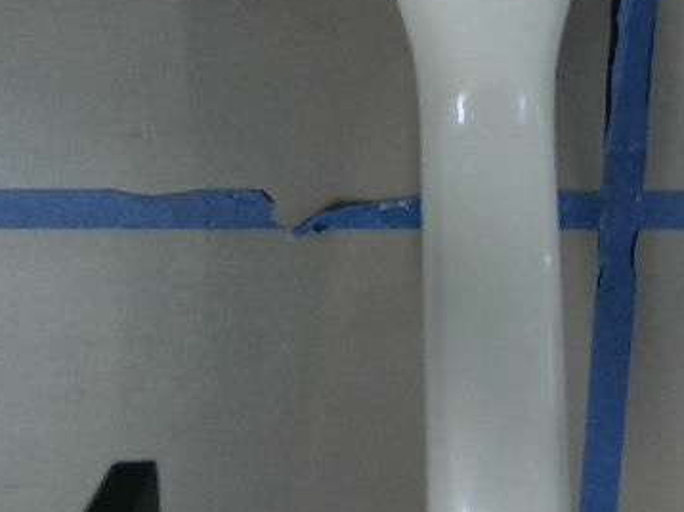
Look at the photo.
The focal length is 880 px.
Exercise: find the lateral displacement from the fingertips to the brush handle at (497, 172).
right: 0.4 inches

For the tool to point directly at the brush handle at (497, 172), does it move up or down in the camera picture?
up

